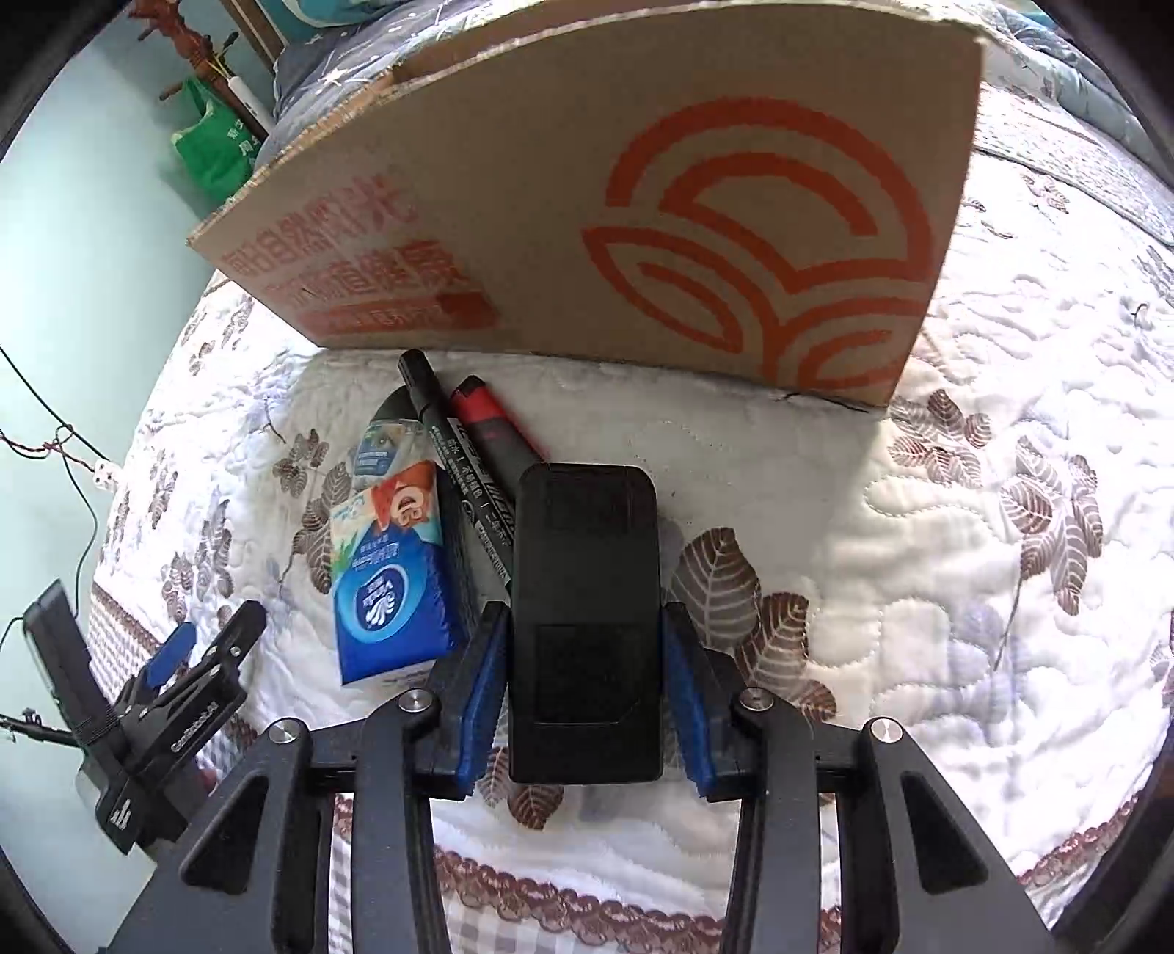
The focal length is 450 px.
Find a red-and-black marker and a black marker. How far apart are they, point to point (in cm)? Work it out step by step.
Red-and-black marker: pixel (491, 421), depth ≈ 17.1 cm
Black marker: pixel (459, 470), depth ≈ 15.9 cm
Gap across the image ≈ 2.2 cm
Depth gap = 17.1 − 15.9 = 1.2 cm
Distance = √(gap across the image² + depth gap²) = √(2.2² + 1.2²) = 2.5 cm
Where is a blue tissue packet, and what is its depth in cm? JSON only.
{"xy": [392, 580], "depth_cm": 13.7}
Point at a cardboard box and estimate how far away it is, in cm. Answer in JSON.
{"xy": [588, 206], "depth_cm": 9.8}
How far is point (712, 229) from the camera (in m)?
0.092
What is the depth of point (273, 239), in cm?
13.8
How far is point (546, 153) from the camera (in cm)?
8.3
